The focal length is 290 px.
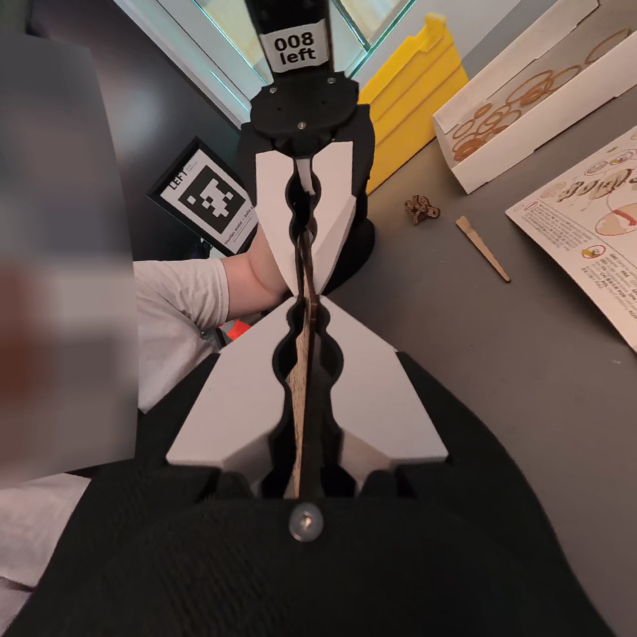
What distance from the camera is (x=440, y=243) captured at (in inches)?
11.15

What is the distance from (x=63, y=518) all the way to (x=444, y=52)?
64.3 cm

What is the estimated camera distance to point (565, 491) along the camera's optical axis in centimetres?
12.4

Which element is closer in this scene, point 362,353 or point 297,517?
point 297,517

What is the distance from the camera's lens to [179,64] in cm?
200.6

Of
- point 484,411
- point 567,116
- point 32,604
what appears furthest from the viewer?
point 567,116

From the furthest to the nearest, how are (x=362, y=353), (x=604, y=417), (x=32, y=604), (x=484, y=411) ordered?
1. (x=484, y=411)
2. (x=604, y=417)
3. (x=362, y=353)
4. (x=32, y=604)

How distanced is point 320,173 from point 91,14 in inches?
64.48

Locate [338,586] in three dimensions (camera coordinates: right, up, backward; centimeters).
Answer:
(0.3, -4.0, -4.3)

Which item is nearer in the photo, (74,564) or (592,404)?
(74,564)

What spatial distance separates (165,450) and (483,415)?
0.16 meters

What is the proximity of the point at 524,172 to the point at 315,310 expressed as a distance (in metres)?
0.25

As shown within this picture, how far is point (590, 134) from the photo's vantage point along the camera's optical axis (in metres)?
0.23

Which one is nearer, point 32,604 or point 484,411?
point 32,604

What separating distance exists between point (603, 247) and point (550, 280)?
0.106ft

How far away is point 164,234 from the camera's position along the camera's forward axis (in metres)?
1.66

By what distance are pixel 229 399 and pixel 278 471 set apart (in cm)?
19.6

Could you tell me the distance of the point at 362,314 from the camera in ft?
1.02

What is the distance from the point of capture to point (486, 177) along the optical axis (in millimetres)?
279

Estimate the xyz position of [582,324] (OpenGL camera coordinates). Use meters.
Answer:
(0.137, -0.003, -0.155)

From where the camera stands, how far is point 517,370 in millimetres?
166

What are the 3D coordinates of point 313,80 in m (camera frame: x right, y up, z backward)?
(-0.004, 0.162, -0.198)

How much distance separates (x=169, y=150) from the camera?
1374 millimetres
